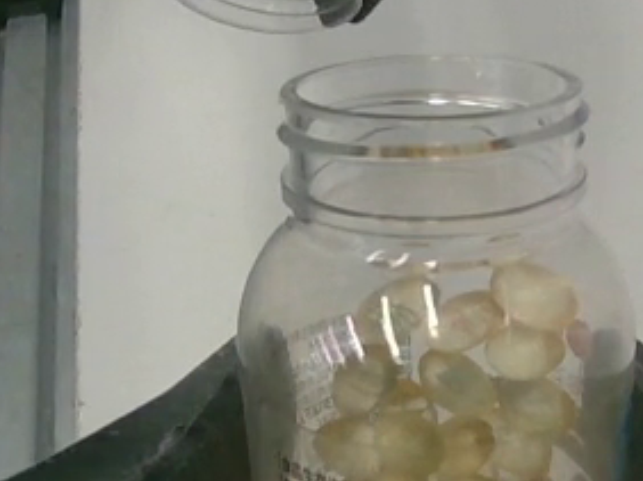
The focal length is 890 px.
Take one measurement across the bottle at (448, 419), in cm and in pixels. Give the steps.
Real size ≈ 4.7 cm
Edges: (247, 419), (623, 419)
Apparent size = 623 - 247 = 376 px
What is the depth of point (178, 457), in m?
0.091
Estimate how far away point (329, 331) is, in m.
0.100
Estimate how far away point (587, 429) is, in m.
0.104
